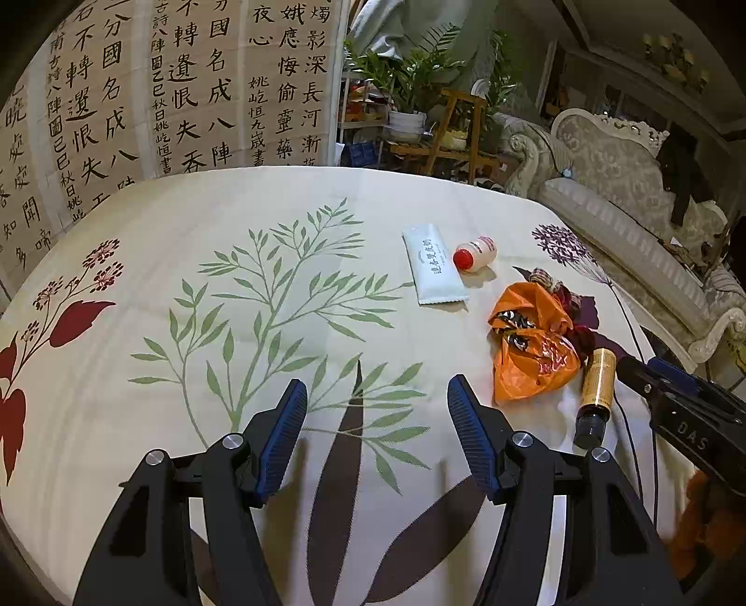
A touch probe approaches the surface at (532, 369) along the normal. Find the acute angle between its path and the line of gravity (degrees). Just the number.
45
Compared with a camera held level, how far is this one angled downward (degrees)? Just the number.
45
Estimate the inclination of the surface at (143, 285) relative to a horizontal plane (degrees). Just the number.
0
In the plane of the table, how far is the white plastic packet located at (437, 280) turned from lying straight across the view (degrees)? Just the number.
84
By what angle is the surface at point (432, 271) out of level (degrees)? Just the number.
18
